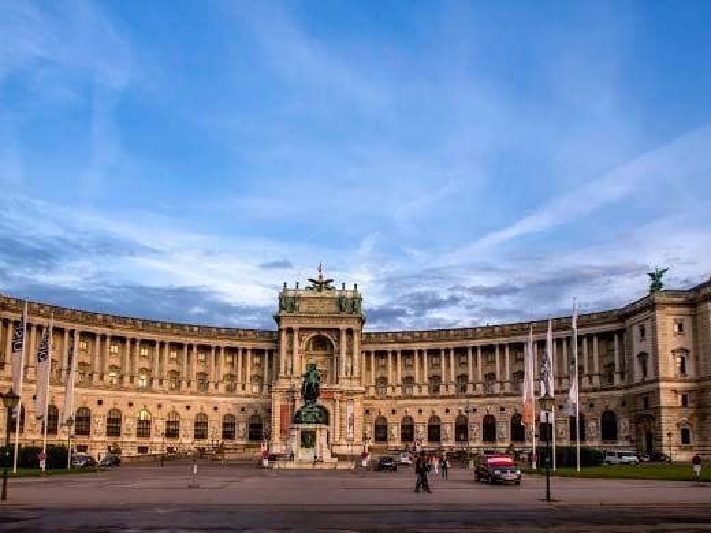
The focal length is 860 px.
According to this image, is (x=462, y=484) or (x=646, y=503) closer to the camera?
(x=646, y=503)

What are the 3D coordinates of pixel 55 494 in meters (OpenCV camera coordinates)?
(-15.19, 11.53, 43.53)

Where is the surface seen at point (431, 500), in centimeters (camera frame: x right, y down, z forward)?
(365, 1128, 4142)

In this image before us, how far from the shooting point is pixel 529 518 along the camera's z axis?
1252 inches

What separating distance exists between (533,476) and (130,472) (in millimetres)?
35685

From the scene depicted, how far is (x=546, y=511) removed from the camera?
115ft

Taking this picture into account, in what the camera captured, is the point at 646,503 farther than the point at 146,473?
No

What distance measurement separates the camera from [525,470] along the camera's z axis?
79.7 metres

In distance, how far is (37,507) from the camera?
117 ft

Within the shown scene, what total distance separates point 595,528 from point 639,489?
22967 mm

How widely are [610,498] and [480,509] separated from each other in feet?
29.8

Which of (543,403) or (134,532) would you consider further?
(543,403)

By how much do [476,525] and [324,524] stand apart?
512 centimetres

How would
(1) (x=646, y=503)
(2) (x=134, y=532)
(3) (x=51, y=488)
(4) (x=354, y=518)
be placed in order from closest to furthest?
(2) (x=134, y=532)
(4) (x=354, y=518)
(1) (x=646, y=503)
(3) (x=51, y=488)

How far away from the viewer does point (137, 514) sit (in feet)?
107

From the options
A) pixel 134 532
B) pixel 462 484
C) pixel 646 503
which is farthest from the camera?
pixel 462 484

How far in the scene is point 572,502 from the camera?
39851 millimetres

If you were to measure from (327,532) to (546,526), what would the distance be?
762 cm

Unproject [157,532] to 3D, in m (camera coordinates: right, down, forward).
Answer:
(-6.04, 8.13, 26.30)

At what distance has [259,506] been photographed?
36.8 m

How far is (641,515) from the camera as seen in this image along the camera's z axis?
33.3m

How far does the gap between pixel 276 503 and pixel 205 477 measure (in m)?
30.0

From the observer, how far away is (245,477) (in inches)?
2624
